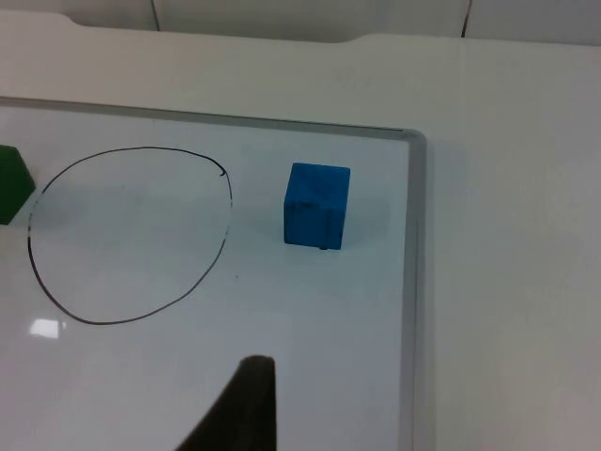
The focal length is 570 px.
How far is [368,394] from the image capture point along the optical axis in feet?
1.316

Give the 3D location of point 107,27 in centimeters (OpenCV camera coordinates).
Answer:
(-26.0, -29.0, 78.3)

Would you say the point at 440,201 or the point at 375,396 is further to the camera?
the point at 440,201

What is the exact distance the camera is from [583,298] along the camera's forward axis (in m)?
0.458

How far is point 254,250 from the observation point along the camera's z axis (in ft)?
1.603

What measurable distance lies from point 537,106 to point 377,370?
0.377 metres

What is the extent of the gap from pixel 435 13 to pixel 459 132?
0.200m

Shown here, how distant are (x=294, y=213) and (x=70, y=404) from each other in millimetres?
214

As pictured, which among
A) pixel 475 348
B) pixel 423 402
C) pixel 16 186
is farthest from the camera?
pixel 16 186

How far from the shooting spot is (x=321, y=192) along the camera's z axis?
461 mm

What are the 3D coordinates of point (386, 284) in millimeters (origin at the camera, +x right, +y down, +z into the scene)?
(71, 35, 464)

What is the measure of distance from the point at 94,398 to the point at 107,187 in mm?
216

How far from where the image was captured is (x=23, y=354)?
426 mm

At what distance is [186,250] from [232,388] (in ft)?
1.303

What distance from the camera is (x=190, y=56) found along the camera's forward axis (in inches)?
27.39

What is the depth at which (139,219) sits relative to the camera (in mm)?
514

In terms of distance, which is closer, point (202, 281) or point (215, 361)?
point (215, 361)

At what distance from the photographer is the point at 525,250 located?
0.491 metres

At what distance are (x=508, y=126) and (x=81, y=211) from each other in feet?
1.422

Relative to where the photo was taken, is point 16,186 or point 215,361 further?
point 16,186

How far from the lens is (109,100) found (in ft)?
2.100

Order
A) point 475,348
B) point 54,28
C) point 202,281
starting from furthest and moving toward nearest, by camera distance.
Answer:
1. point 54,28
2. point 202,281
3. point 475,348

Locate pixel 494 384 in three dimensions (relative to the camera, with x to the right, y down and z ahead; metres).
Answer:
(0.139, 0.102, 0.410)
